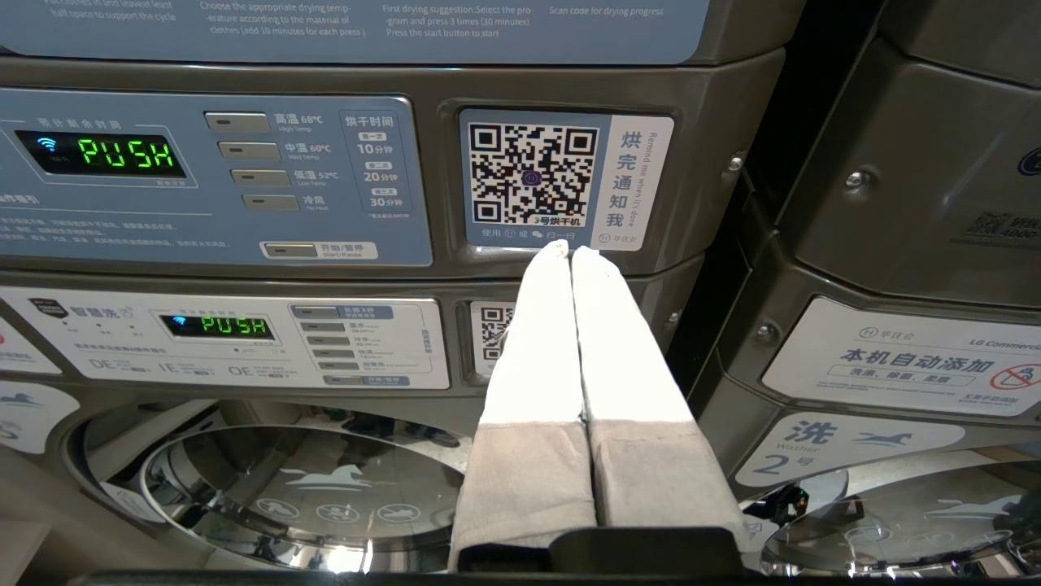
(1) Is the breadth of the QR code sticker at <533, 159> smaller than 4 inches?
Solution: Yep.
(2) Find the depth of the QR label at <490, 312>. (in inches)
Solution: 13.7 inches.
